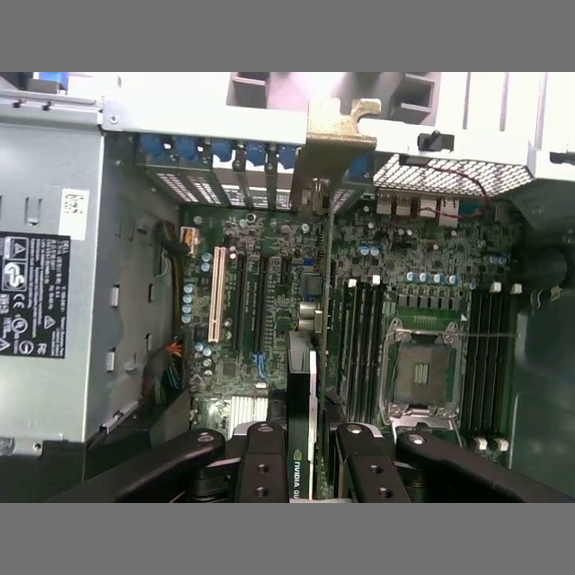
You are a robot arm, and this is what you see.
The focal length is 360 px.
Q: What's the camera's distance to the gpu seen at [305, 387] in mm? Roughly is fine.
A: 130
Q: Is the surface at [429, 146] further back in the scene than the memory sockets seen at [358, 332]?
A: no
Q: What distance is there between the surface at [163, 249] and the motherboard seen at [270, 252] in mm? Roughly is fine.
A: 96
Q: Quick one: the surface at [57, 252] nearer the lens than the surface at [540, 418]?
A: yes
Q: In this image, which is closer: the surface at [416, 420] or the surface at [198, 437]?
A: surface at [198, 437]
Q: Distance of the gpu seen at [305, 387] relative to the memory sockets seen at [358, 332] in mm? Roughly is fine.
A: 212
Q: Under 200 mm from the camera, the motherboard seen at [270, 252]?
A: no
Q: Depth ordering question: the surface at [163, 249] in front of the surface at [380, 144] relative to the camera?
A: no
